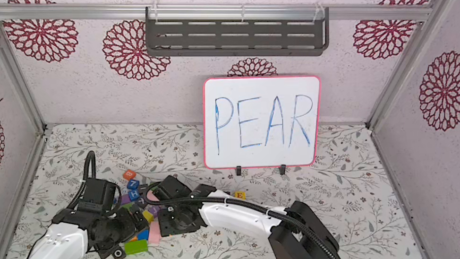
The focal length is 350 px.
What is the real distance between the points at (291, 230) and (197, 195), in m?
0.210
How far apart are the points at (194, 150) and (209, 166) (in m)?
0.108
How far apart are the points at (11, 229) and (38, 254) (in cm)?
55.9
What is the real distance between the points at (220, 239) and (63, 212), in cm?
46.7
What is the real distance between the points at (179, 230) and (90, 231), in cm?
29.5
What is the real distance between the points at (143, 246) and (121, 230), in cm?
18.8
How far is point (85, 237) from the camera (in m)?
0.600
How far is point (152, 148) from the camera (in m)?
1.175
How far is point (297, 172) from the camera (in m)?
1.120
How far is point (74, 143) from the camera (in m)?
1.190
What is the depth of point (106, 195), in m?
0.714
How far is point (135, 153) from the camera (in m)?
1.161
